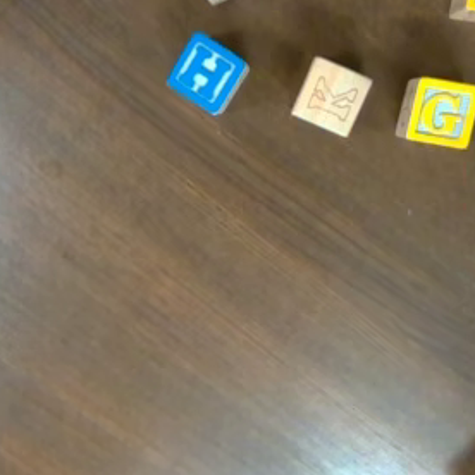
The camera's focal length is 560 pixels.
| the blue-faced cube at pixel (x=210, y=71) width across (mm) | 31 |
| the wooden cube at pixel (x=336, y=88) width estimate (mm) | 30 |
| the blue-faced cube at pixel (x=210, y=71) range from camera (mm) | 277 |
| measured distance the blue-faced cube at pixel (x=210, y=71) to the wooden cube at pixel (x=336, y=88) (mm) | 62 |
